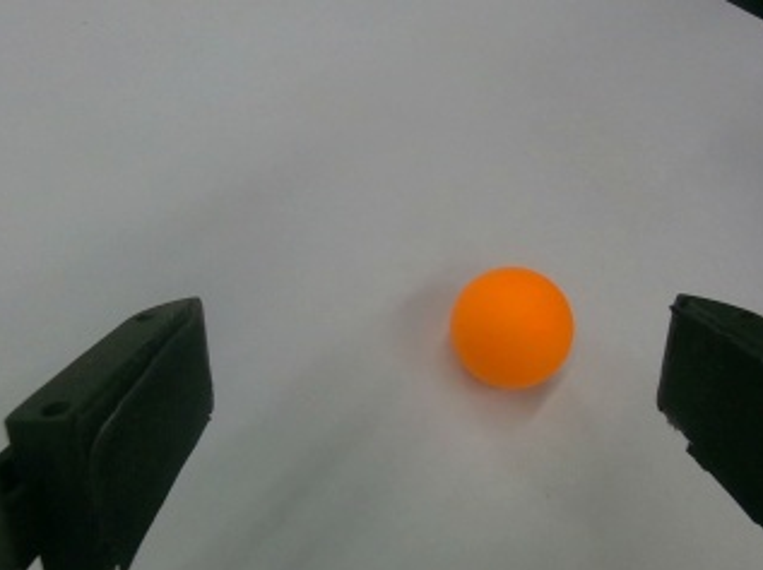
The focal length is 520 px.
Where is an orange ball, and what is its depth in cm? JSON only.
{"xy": [511, 318], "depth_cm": 15.7}
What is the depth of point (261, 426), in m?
0.160
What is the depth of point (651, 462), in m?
0.173
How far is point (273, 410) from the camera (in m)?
0.163
